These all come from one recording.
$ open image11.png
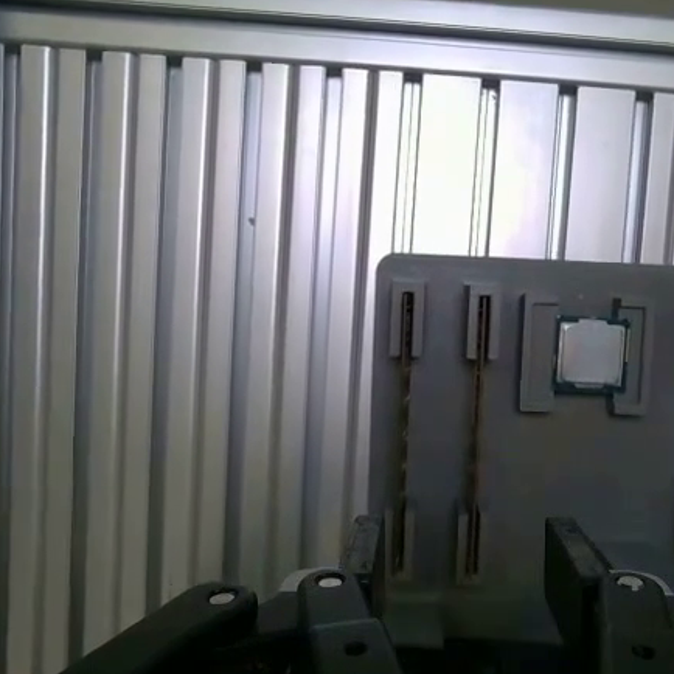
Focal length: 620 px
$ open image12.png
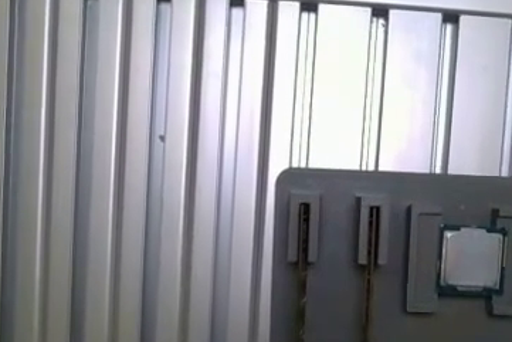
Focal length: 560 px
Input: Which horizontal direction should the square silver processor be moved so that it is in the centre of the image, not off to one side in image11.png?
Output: left
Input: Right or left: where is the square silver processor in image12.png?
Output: right
